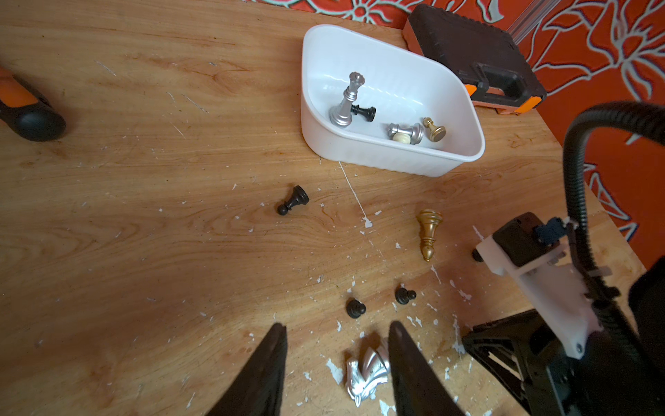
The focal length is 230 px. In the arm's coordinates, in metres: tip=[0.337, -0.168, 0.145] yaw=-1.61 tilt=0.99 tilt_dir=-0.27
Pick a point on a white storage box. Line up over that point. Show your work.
White storage box: pixel (412, 88)
Where the gripper would land: (287, 333)
Offset right in the image ≈ 0.161 m
Offset up in the image ≈ 0.321 m
Image right, in the arm's axes = (cos(yaw), sin(yaw)) = (cos(-1.61), sin(-1.61)) = (-0.039, -0.999)
Image up, in the arm's axes = (-sin(yaw), cos(yaw)) = (0.999, -0.039)
Move = offset right · image right + offset up · image up = 0.161 · (-0.039, -0.999) + 0.321 · (0.999, -0.039) = (0.314, -0.173) m
Target = tip + move = (0.337, -0.168) + (0.314, -0.173) = (0.651, -0.341) m
Length of the move = √(0.314² + (-0.173)²) = 0.359 m
Lined up already (within 0.02 m)? 0.359 ≥ 0.02, so no
